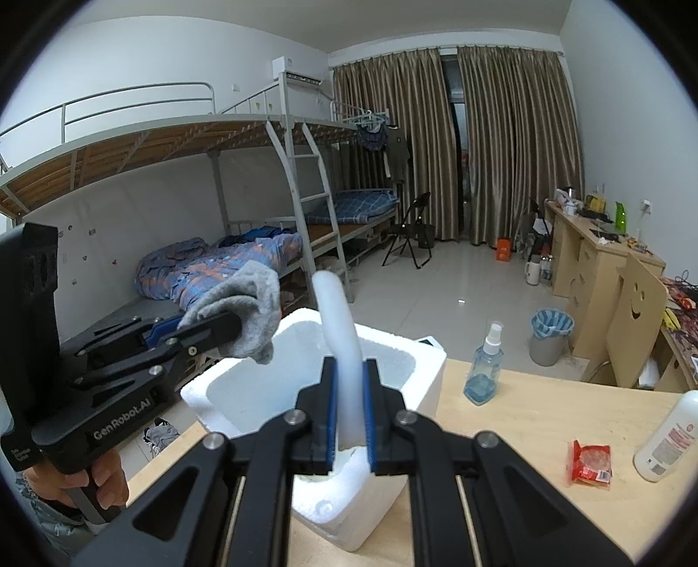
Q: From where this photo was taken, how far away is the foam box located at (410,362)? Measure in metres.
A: Looks like 0.23 m.
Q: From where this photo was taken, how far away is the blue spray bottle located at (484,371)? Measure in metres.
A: Looks like 0.32 m.
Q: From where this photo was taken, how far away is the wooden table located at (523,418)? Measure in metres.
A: Looks like 0.29 m.
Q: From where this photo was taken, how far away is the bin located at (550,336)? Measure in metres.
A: Looks like 1.15 m.
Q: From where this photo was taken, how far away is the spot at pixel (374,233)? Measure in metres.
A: Looks like 3.18 m.
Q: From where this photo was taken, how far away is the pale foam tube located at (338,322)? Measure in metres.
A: Looks like 0.14 m.
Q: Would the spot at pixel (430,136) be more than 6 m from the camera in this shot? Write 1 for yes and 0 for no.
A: 0
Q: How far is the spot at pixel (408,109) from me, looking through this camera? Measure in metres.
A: It's 2.79 m away.
